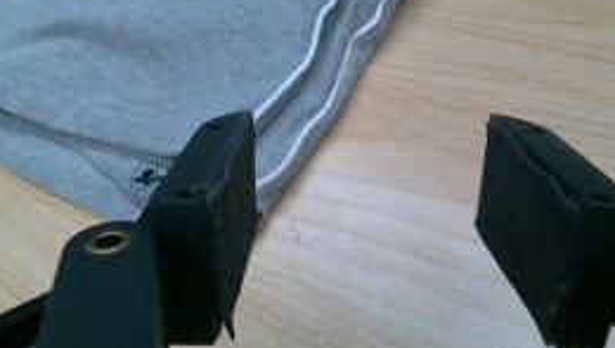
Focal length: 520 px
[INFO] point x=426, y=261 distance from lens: 165 millimeters
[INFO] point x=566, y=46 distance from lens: 211 millimeters
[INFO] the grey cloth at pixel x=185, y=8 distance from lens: 225 millimeters
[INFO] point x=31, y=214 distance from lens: 199 millimeters
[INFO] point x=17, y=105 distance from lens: 218 millimeters
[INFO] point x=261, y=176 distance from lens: 187 millimeters
